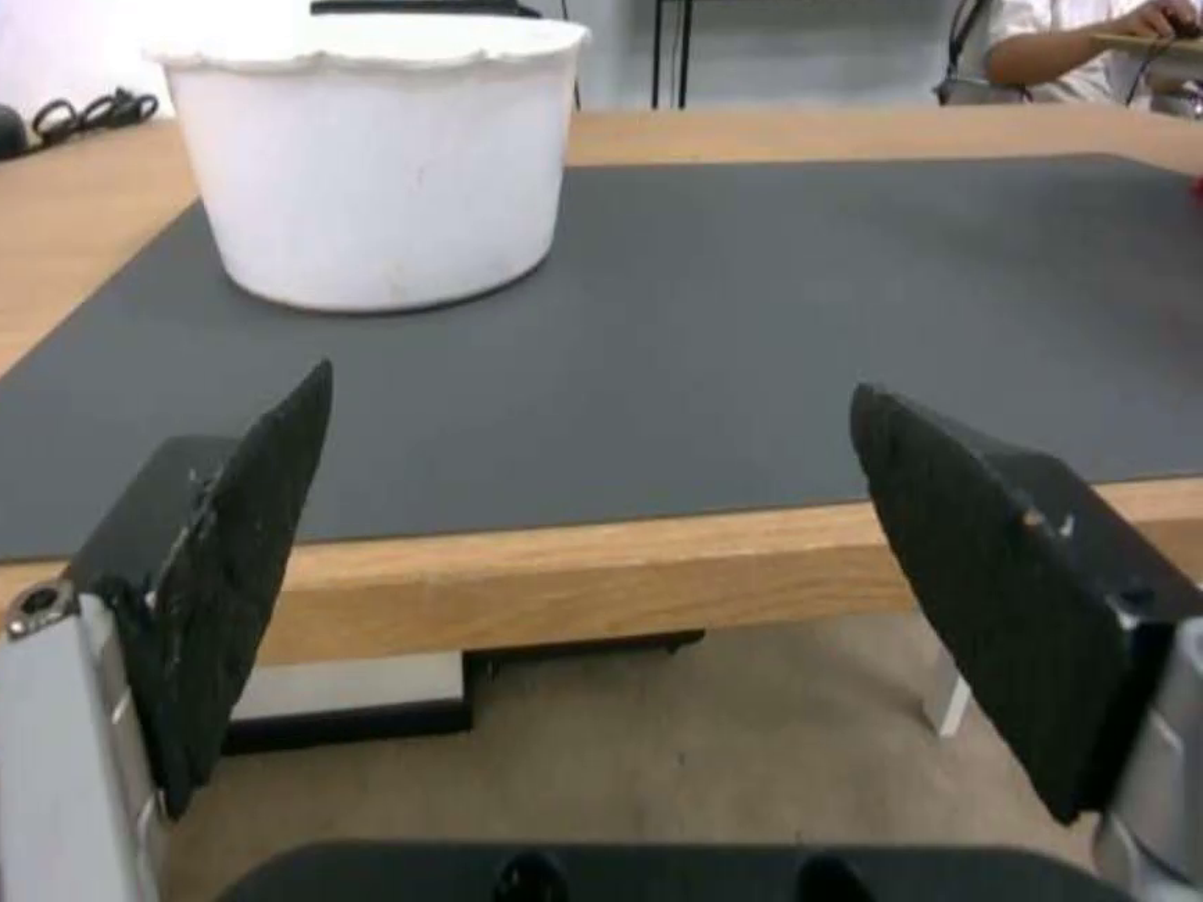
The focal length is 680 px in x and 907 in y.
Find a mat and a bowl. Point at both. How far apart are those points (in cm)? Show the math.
Mat: at (731, 321), depth ≈ 34.1 cm
Bowl: at (371, 160), depth ≈ 30.0 cm
Gap in the image plane ≈ 17.9 cm
Depth gap = 34.1 - 30.0 = 4.1 cm
Distance = √(gap in the image plane² + depth gap²) = √(17.9² + 4.1²) = 18.4 cm
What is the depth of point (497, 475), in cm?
24.4
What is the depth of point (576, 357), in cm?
31.2
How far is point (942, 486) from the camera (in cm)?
10.3
